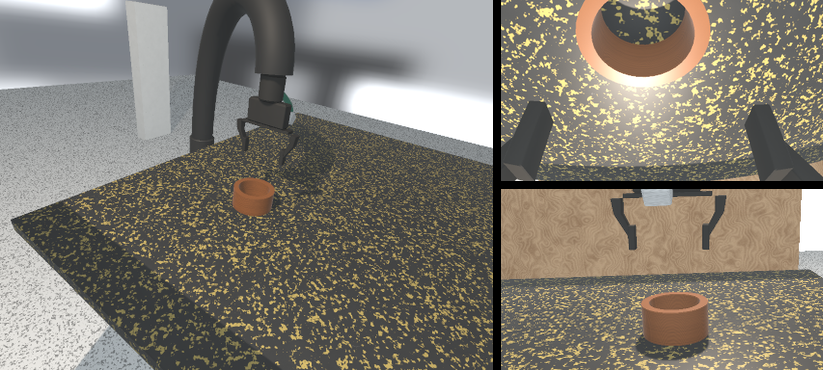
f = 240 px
From the camera, how far is the point at (643, 18)?
Answer:
About 209mm
From the camera, how far is the point at (556, 73)?
Answer:
About 248mm
From the camera, how far is the point at (787, 10)?
Answer:
About 207mm
From the camera, how far is the point at (743, 147)?
Answer:
About 384mm
